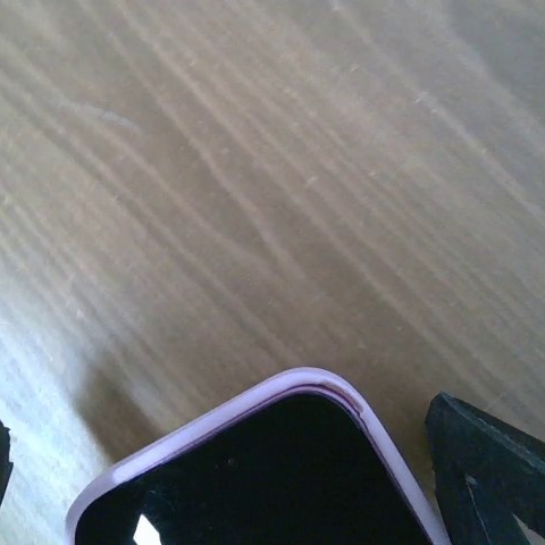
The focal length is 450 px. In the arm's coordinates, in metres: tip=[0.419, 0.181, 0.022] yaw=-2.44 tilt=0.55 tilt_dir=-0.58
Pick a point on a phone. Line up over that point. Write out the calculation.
Phone: at (293, 462)
Spot straight below the gripper: (217, 426)
Error right in the image ~ 0.016 m
Error up in the image ~ -0.007 m
Image right, in the arm's axes = (cos(yaw), sin(yaw)) = (cos(-2.44), sin(-2.44)) = (-0.764, -0.645)
Image up, in the arm's axes = (-sin(yaw), cos(yaw)) = (0.645, -0.764)
Move = error right * image right + error up * image up = 0.016 * (-0.764, -0.645) + (-0.007) * (0.645, -0.764) = (-0.017, -0.005) m
New position = tip + move = (0.419, 0.181) + (-0.017, -0.005) = (0.402, 0.176) m
Distance to move = sqrt((-0.017)**2 + (-0.005)**2) = 0.018 m
Lined up before the move (within 0.02 m)? 0.018 < 0.02, so yes
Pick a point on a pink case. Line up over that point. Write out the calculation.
Pink case: at (305, 379)
Spot straight below the gripper: (217, 426)
Error right in the image ~ 0.019 m
Error up in the image ~ 0.009 m
Image right, in the arm's axes = (cos(yaw), sin(yaw)) = (cos(-2.44), sin(-2.44)) = (-0.764, -0.645)
Image up, in the arm's axes = (-sin(yaw), cos(yaw)) = (0.645, -0.764)
Move = error right * image right + error up * image up = 0.019 * (-0.764, -0.645) + 0.009 * (0.645, -0.764) = (-0.009, -0.019) m
New position = tip + move = (0.419, 0.181) + (-0.009, -0.019) = (0.410, 0.162) m
Distance to move = sqrt((-0.009)**2 + (-0.019)**2) = 0.021 m
Lined up before the move (within 0.02 m)? 0.021 >= 0.02, so no
